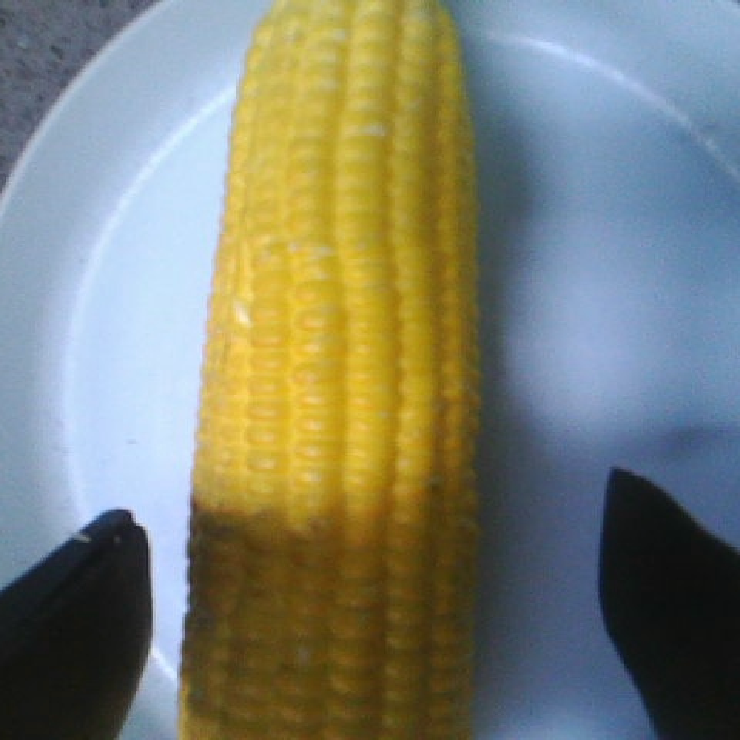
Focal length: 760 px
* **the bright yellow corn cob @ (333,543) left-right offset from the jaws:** left: 7 mm
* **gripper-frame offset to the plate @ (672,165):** right: 52 mm; up: 54 mm; forward: 42 mm
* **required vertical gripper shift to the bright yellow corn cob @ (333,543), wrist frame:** up: 6 mm
